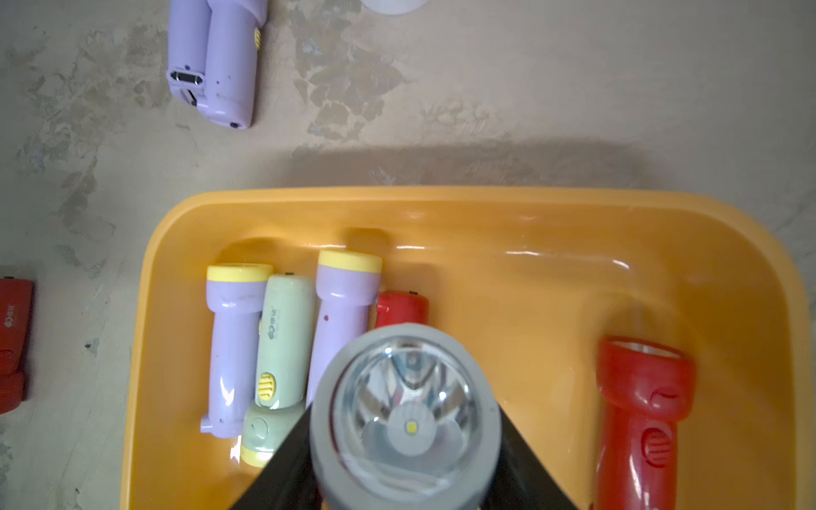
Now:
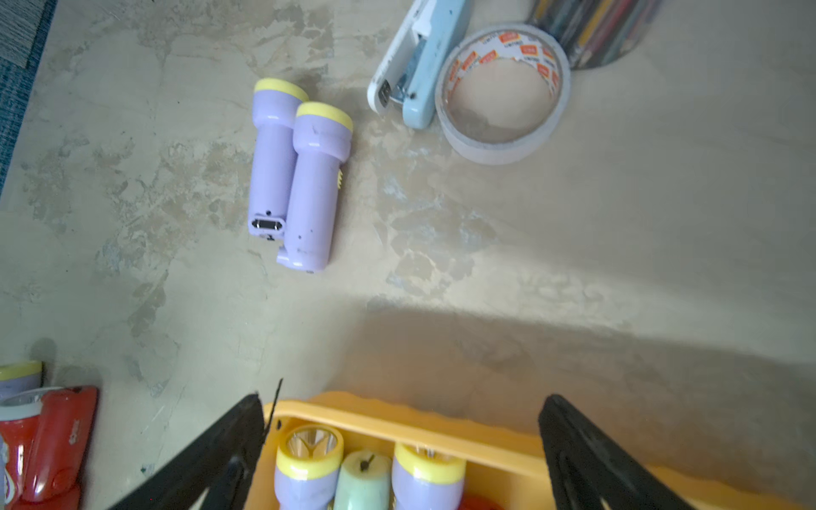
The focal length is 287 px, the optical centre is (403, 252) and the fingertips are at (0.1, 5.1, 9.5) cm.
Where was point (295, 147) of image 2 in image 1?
[209, 3]
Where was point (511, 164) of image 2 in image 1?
[414, 11]
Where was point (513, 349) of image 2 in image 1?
[418, 171]
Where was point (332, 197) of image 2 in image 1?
[250, 50]
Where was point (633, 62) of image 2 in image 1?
out of view
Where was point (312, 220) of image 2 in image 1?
[229, 67]
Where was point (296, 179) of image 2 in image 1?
[212, 32]
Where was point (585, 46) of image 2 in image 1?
out of view
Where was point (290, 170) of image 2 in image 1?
[206, 25]
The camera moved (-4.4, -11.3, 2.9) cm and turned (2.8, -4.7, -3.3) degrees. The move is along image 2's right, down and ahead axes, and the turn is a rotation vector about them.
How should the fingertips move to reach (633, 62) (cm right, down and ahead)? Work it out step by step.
Same point in image 1: out of view, so can't triangulate
Estimated depth ≈ 20.5 cm
Right of the camera ≈ 16.6 cm
Down from the camera ≈ -12.7 cm
Offset = (right, down, depth) − fingertips = (16.6, -12.7, 20.5) − (0.1, 5.1, 9.5) = (16.5, -17.8, 11.0) cm
Between the fingers? no
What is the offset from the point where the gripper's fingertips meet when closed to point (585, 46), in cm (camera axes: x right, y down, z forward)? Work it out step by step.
Same point in image 1: out of view, so can't triangulate
Estimated depth ≈ 19.4 cm
Right of the camera ≈ 12.4 cm
Down from the camera ≈ -13.0 cm
Offset = (right, down, depth) − fingertips = (12.4, -13.0, 19.4) − (0.1, 5.1, 9.5) = (12.3, -18.1, 9.9) cm
Between the fingers? no
